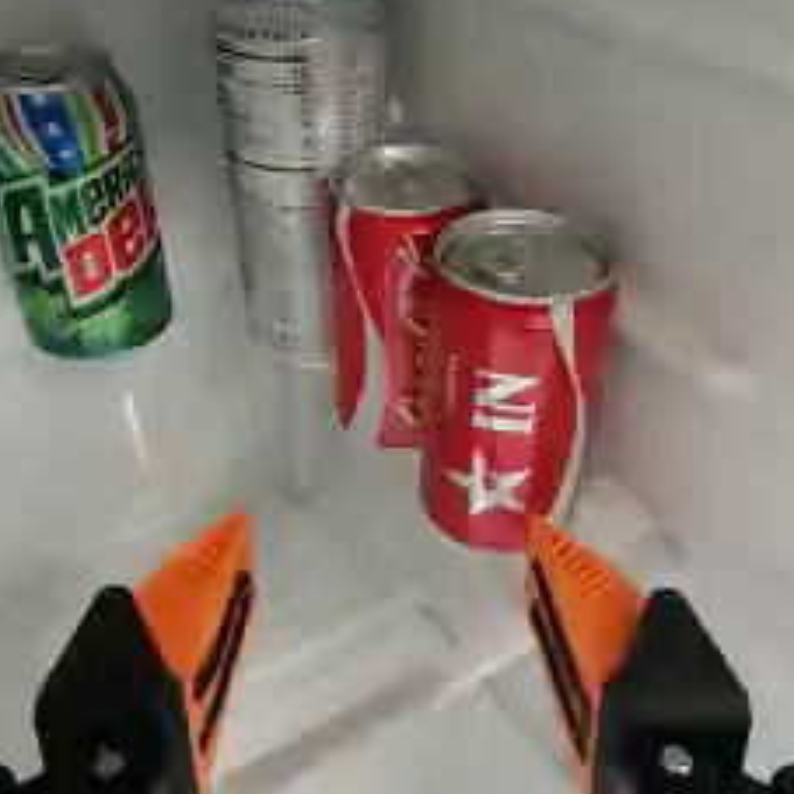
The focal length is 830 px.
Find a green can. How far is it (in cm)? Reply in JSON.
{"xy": [50, 113], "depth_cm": 30.3}
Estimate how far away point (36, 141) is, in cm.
30.5
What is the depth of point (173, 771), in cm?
13.5
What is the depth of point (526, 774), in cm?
41.5
